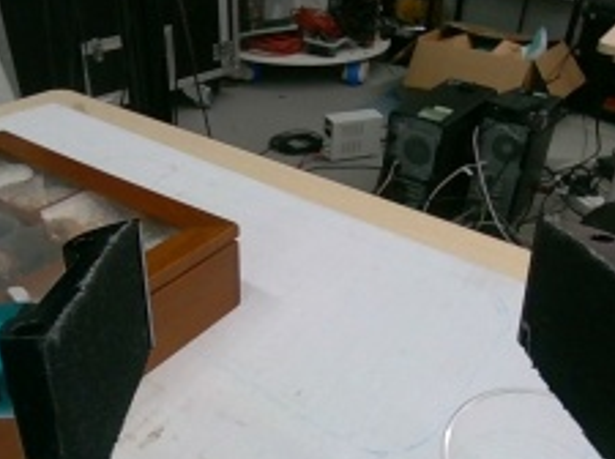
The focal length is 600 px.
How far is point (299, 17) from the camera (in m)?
2.89
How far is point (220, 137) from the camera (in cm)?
239.1
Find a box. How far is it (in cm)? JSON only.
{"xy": [466, 53], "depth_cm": 240.1}
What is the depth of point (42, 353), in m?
0.07
